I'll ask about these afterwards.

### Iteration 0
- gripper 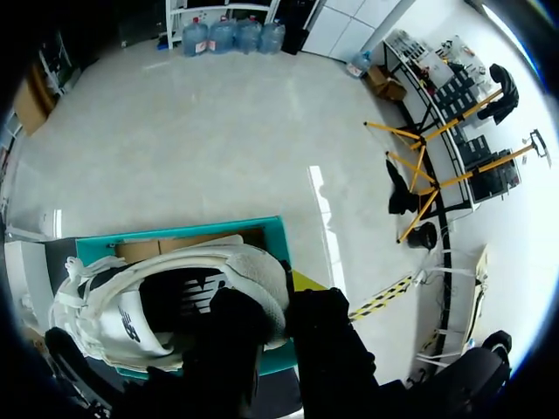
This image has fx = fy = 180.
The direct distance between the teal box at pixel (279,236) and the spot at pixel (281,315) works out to 0.24 m.
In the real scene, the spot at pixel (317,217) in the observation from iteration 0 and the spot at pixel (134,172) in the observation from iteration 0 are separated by 1.42 m, point to point.

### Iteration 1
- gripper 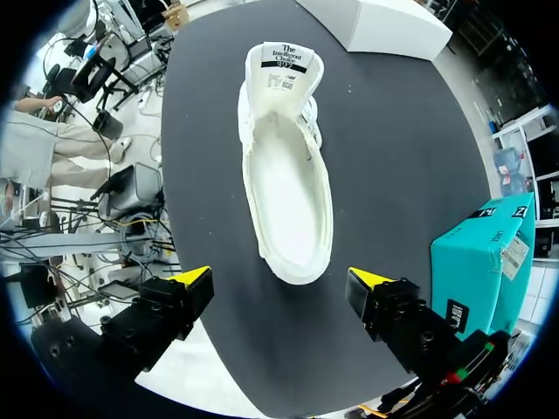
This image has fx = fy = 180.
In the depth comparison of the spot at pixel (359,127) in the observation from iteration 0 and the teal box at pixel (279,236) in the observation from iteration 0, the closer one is the teal box at pixel (279,236) in the observation from iteration 0.
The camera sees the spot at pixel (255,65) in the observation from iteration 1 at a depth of 0.10 m.

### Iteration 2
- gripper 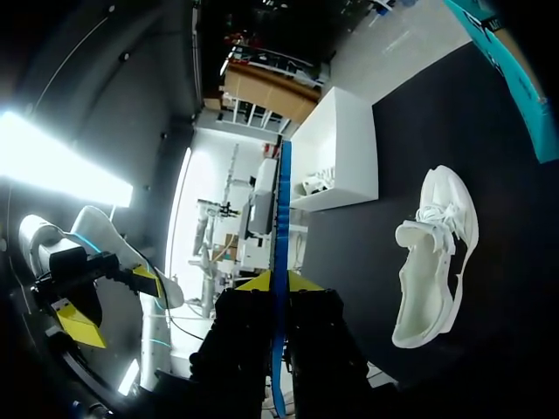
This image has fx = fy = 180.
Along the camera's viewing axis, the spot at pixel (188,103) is 3.92 m out.
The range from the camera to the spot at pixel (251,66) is 2.53 m.
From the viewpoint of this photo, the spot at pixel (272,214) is 1.59 m away.

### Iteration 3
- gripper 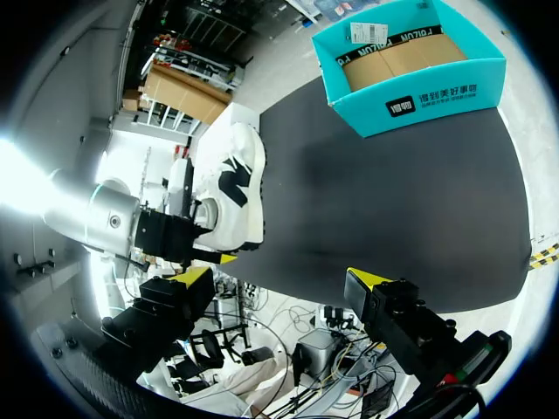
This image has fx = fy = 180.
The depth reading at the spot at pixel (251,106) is 2.43 m.
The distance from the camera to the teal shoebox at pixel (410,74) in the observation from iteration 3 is 0.18 m.
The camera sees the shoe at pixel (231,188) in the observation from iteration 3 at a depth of 0.33 m.
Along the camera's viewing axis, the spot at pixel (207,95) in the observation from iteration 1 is 0.28 m out.
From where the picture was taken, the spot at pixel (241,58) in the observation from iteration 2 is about 2.35 m away.
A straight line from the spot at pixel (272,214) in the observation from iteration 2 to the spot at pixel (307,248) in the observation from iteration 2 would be 0.86 m long.
